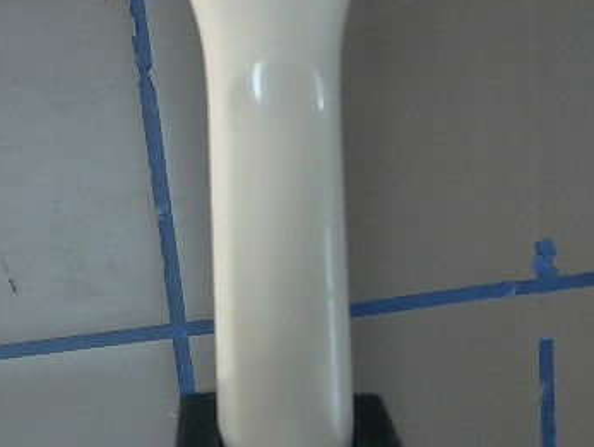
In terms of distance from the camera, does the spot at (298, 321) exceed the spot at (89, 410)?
no
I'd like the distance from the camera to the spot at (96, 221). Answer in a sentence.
The camera sees the spot at (96, 221) at a depth of 19.4in.
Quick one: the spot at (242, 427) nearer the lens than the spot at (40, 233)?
yes
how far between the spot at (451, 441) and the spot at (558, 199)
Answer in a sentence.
Going straight from the spot at (451, 441) to the spot at (558, 199) covers 7.1in.
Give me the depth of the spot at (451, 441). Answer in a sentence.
As far as I can tell, the spot at (451, 441) is 22.3in from the camera.
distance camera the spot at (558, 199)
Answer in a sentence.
The spot at (558, 199) lies at roughly 20.7in from the camera.
